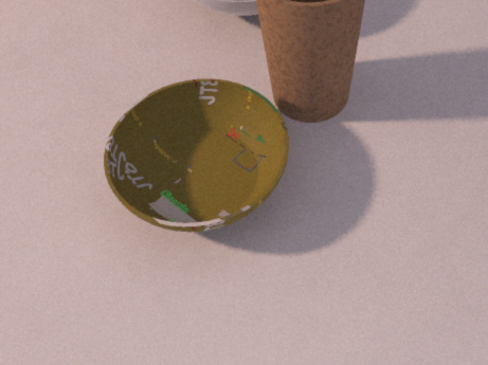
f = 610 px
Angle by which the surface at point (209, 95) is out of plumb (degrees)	26°
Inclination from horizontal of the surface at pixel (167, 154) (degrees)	0°
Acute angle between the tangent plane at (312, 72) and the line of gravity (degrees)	4°
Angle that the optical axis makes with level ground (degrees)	55°
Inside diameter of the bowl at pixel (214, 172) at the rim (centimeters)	10.5 centimeters
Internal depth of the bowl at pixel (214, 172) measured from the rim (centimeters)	2.8 centimeters
